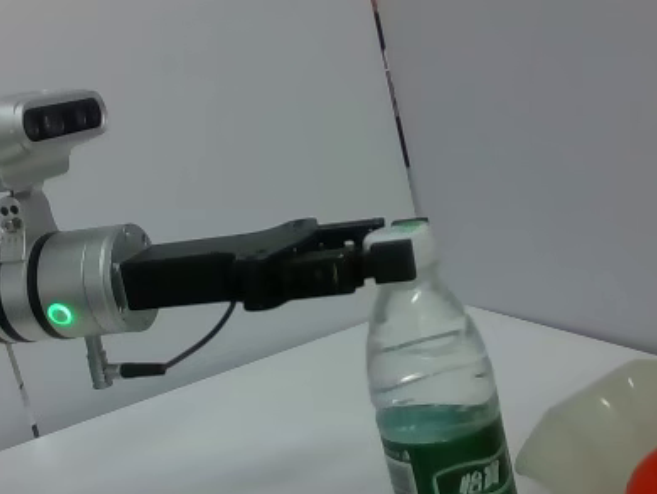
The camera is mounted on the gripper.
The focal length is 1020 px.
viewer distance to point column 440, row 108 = 0.921 m
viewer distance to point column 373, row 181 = 0.992 m
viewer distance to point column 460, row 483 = 0.477 m
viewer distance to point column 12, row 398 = 0.881 m
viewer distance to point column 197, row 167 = 0.922 m
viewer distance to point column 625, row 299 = 0.771 m
